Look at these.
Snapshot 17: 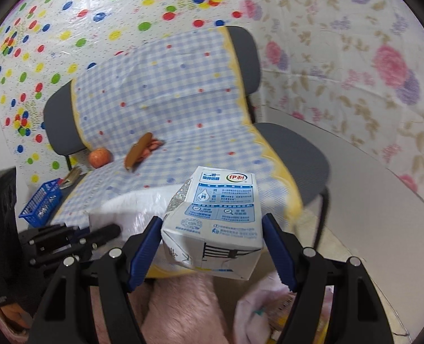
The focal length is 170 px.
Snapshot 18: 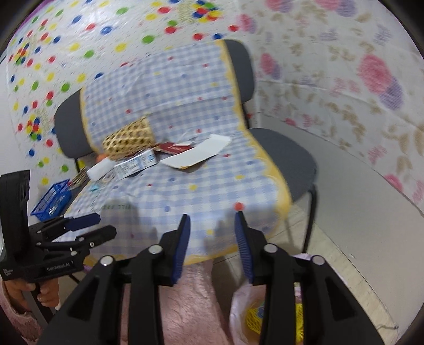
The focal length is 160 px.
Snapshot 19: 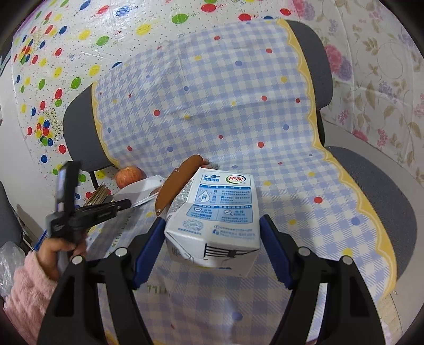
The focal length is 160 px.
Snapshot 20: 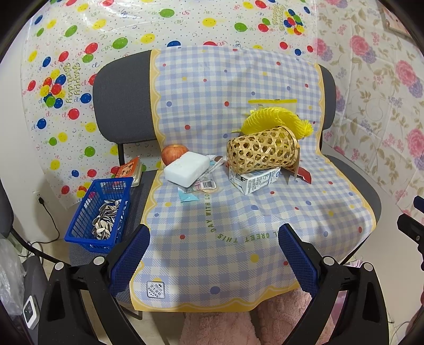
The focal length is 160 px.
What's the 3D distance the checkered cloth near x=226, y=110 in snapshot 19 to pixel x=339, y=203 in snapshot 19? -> 29.4 centimetres
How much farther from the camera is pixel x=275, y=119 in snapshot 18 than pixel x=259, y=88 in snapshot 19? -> 40.6 centimetres
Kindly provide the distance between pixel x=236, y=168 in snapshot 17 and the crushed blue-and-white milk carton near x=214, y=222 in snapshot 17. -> 22.5 centimetres
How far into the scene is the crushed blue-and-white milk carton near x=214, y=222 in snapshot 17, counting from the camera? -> 10.9 centimetres
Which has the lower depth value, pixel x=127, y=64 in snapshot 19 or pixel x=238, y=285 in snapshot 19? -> pixel x=238, y=285 in snapshot 19
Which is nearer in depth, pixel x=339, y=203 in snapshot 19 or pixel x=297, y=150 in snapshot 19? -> pixel x=339, y=203 in snapshot 19
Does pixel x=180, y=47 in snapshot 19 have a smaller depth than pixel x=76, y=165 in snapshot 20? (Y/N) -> Y
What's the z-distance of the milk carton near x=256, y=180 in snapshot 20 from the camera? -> 32.2 centimetres
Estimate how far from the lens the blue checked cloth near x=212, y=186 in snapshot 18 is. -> 30.2 centimetres
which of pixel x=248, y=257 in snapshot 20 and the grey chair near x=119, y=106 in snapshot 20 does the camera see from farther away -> the grey chair near x=119, y=106 in snapshot 20
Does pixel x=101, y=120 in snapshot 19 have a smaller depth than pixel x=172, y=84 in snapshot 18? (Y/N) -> Y
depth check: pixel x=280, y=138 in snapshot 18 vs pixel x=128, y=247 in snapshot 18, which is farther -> pixel x=280, y=138 in snapshot 18
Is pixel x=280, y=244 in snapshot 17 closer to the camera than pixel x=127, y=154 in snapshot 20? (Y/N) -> Y
